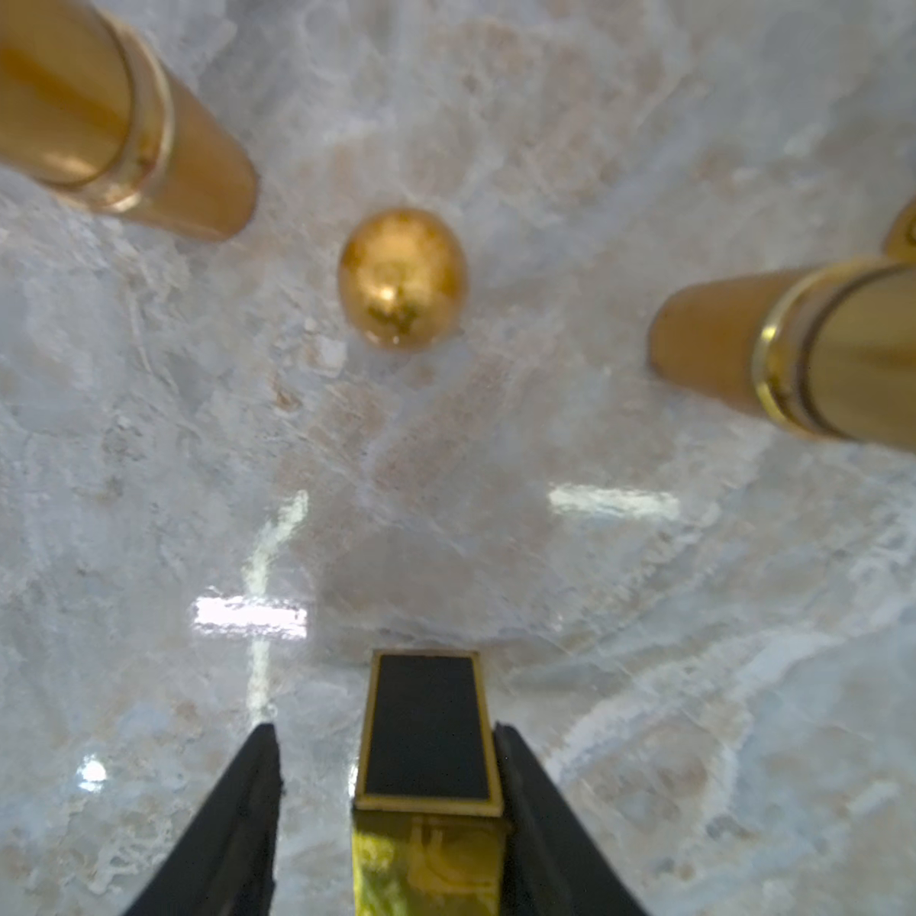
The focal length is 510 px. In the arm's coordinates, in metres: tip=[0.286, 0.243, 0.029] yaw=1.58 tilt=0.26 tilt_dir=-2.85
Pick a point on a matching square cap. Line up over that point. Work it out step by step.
Matching square cap: pixel (427, 730)
Where the gripper would land: (395, 751)
Offset right in the image ≈ 0.006 m
Offset up in the image ≈ 0.008 m
Image right, in the arm's axes = (cos(yaw), sin(yaw)) = (cos(1.58), sin(1.58)) = (-0.009, 1.000)
Image up, in the arm's axes = (-sin(yaw), cos(yaw)) = (-1.000, -0.009)
Move = offset right × image right + offset up × image up = 0.006 × (-0.009, 1.000) + 0.008 × (-1.000, -0.009) = (-0.008, 0.006) m
Target = tip + move = (0.286, 0.243) + (-0.008, 0.006) = (0.278, 0.249) m
Distance to move = √((-0.008)² + 0.006²) = 0.010 m
Lined up already (within 0.02 m)? 0.010 < 0.02, so yes
